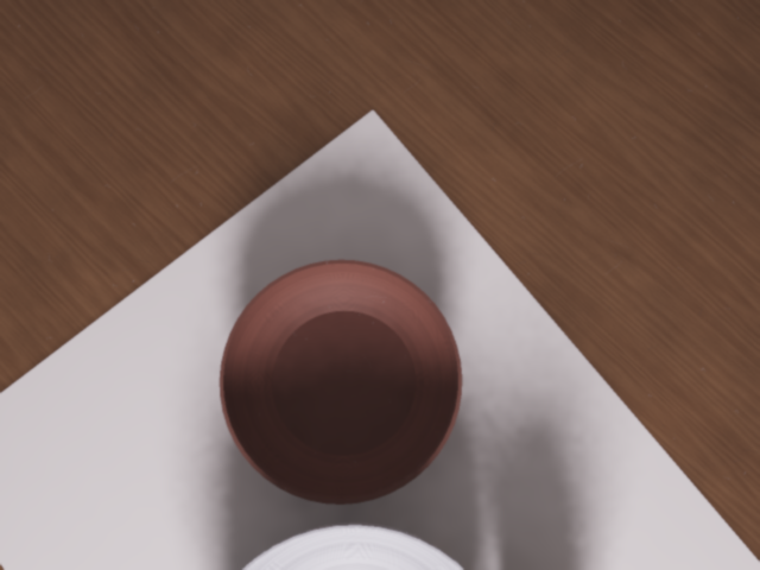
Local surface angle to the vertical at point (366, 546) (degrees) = 45
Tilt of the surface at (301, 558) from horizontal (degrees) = 47
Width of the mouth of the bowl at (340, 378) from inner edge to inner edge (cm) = 11.5
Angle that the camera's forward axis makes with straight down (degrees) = 10
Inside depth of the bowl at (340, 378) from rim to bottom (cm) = 3.3
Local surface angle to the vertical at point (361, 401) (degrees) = 90
